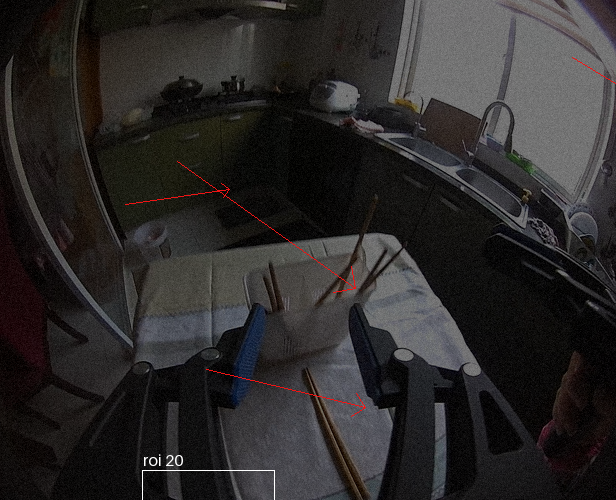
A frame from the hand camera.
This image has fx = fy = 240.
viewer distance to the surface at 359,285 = 27.3 cm
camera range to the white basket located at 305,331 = 27.9 cm
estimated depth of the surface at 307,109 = 137.6 cm
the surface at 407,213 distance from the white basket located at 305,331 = 88.5 cm
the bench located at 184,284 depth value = 42.2 cm
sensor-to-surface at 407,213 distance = 98.8 cm
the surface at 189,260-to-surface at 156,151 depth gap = 74.7 cm
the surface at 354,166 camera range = 113.0 cm
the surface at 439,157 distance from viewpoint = 105.3 cm
